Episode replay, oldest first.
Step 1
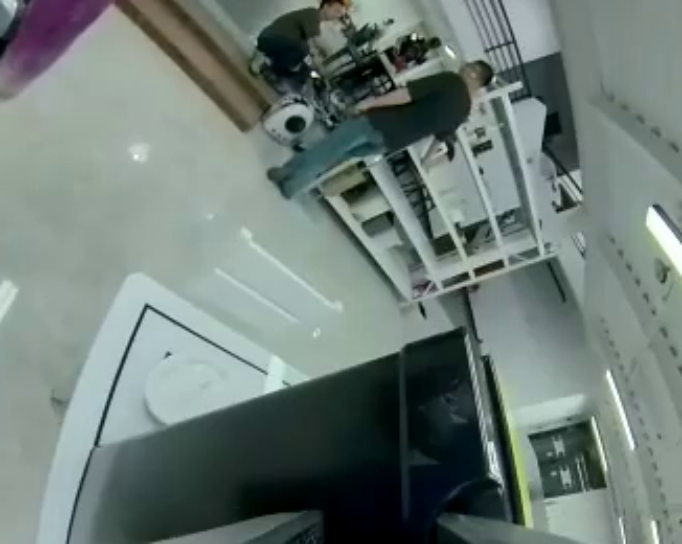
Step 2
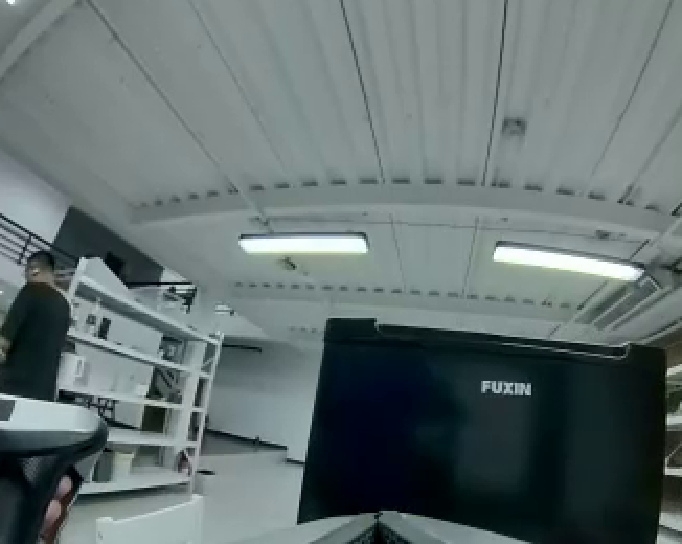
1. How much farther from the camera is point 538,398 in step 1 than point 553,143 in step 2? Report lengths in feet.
10.6 feet
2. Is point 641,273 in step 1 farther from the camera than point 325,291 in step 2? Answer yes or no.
No
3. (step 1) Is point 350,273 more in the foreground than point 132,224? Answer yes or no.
No
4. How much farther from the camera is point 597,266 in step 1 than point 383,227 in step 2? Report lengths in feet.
2.7 feet
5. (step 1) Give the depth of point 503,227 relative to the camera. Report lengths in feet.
12.4 feet
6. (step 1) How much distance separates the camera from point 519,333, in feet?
17.9 feet
